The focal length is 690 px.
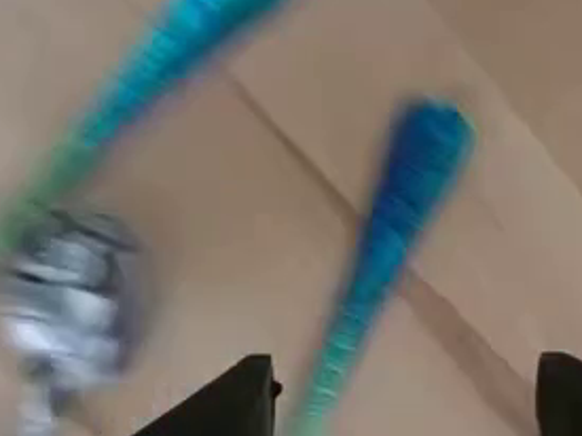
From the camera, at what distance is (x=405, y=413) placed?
0.193m

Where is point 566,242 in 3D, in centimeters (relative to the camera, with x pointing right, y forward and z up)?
(7.6, 18.3, -0.7)

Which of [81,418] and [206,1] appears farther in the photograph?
[81,418]

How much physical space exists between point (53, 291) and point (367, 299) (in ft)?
0.264

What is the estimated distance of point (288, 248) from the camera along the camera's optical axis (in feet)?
0.598

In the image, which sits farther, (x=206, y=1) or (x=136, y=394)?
(x=136, y=394)

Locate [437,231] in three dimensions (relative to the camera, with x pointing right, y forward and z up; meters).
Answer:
(0.040, 0.182, -0.004)

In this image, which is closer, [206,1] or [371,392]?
[206,1]

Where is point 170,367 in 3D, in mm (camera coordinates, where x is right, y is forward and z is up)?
(-32, 188, -41)

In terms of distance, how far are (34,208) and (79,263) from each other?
0.70 inches

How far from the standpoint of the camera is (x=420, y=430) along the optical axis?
19.4cm

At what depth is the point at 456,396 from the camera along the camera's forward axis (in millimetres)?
192

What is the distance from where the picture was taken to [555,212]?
18.2 centimetres

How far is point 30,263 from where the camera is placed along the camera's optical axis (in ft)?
0.591

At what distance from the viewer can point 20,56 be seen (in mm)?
171

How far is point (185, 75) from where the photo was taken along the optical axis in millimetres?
172

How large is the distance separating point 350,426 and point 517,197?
0.261ft

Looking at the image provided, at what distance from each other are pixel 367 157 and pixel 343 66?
23mm

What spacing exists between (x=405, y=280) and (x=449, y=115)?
0.045 metres

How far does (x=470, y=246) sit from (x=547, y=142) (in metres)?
0.034

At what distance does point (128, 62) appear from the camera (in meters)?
0.172
